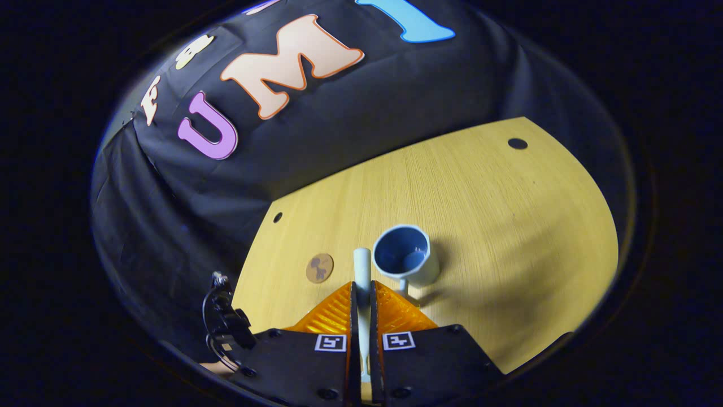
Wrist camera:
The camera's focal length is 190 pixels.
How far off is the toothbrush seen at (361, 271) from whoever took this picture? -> 0.133 m
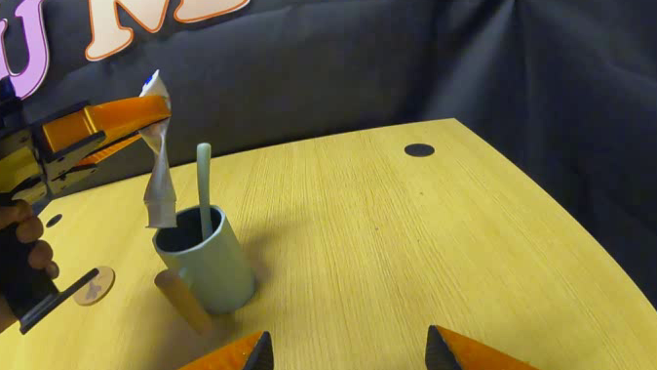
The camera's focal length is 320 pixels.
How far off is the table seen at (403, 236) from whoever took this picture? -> 0.345 m
